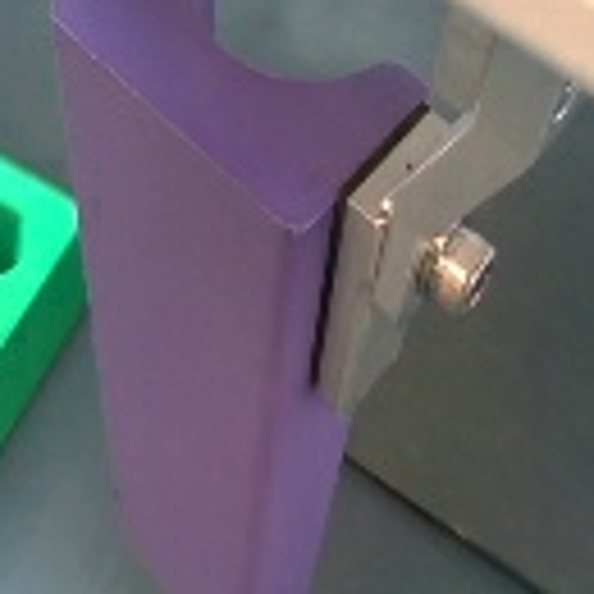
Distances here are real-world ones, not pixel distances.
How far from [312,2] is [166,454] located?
0.793 ft

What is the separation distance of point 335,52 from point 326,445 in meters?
0.230

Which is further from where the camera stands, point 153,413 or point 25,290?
point 25,290

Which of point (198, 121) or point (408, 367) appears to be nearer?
point (198, 121)

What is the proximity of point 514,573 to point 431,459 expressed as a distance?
0.058m

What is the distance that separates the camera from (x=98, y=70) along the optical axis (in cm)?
12.2

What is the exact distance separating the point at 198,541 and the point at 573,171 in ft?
0.775

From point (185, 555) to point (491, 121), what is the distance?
0.452 feet

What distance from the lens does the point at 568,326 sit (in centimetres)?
35.0

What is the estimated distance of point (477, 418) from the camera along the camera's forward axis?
1.185 feet

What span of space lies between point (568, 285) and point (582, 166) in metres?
0.040

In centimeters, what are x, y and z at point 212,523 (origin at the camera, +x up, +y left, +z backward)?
(-4.3, 2.1, -17.8)

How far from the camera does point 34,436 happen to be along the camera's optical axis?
0.359 meters

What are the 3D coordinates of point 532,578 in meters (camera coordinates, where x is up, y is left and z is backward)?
(-0.104, -0.114, -0.359)

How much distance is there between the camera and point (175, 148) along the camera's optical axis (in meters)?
0.117

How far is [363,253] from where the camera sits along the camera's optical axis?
0.112m

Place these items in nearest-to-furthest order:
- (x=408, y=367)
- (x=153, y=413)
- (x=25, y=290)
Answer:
(x=153, y=413), (x=25, y=290), (x=408, y=367)

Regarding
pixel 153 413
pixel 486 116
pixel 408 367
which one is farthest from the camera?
pixel 408 367

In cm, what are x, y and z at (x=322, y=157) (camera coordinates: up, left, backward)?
(1.6, -0.4, -11.4)

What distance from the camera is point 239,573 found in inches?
7.04

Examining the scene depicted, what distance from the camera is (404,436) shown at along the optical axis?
370 millimetres

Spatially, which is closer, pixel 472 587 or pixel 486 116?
pixel 486 116

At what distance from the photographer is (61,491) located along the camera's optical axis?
1.138ft
